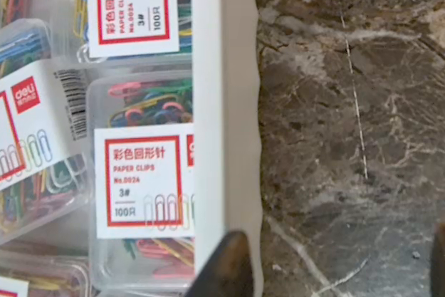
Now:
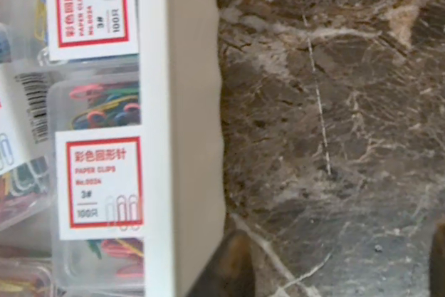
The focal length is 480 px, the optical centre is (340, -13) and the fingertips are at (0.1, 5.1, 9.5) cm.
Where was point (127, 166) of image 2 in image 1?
[166, 165]
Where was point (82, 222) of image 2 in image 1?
[119, 221]
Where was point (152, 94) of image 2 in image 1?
[205, 93]
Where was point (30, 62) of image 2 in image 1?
[69, 58]
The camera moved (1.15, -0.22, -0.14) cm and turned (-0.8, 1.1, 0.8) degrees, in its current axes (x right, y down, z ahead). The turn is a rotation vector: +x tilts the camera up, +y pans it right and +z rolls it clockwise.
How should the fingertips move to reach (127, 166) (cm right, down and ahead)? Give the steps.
In image 1: (166, 165)
Lens distortion: small
Corrected for the turn = (166, 165) rotated by (0.8, -1.1, -0.8) degrees = (159, 161)
Shift in x = 159 - 127 = 32 px
Pixels from centre = 159 - 340 = -181 px
Depth = (focal length * move right - pixels from centre * move ahead) / shift = (480 * 1.15 - (-181) * (-0.14)) / 32 = (552 - 25.34) / 32 = 526.66 / 32 = 16.5 cm
Right of the camera: about -7.3 cm
Down from the camera: about 5.7 cm
From the fingertips = (right, down, depth) - fingertips = (-7.3, 5.7, 16.5) - (0.1, 5.1, 9.5) = (-7.4, 0.6, 7.0) cm
Would closing now pinch that exact spot? no
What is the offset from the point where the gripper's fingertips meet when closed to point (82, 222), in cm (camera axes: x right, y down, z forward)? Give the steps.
In image 1: (119, 221)
Lens distortion: small
Corrected for the turn = (119, 221) rotated by (0.8, -1.1, -0.8) degrees = (113, 218)
Shift in x = 113 - 82 = 31 px
Pixels from centre = 113 - 340 = -227 px
Depth = (focal length * move right - pixels from centre * move ahead) / shift = (480 * 1.15 - (-227) * (-0.14)) / 31 = (552 - 31.78) / 31 = 520.22 / 31 = 16.8 cm
Right of the camera: about -9.1 cm
Down from the camera: about 7.7 cm
From the fingertips = (right, down, depth) - fingertips = (-9.1, 7.7, 16.8) - (0.1, 5.1, 9.5) = (-9.2, 2.6, 7.3) cm
Would closing now pinch that exact spot? no
